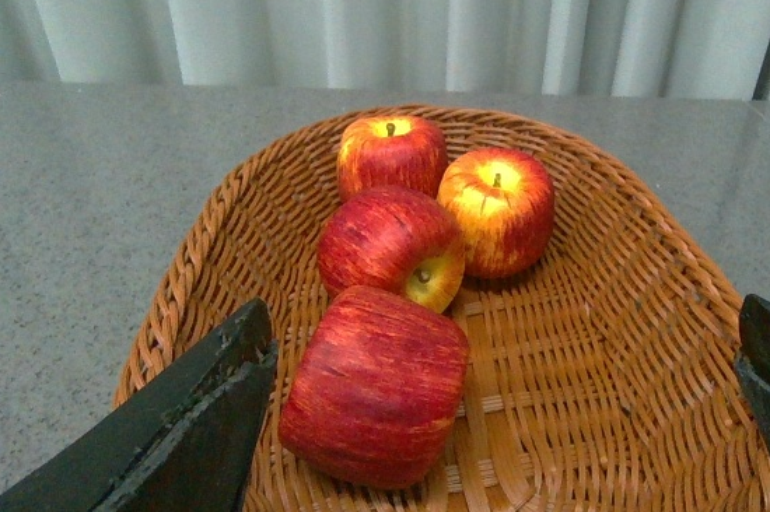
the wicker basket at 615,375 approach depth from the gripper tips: 10.7 centimetres
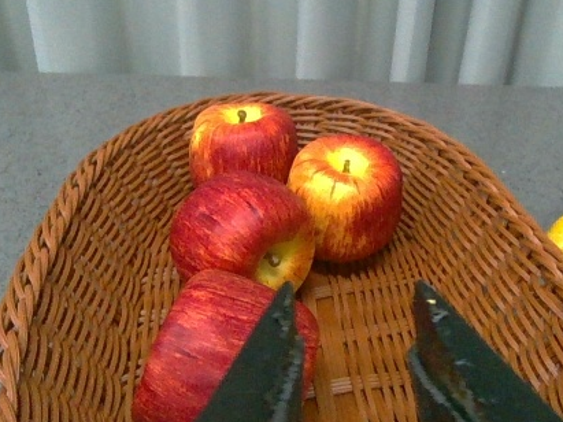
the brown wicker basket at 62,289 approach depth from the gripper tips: 10.8 centimetres
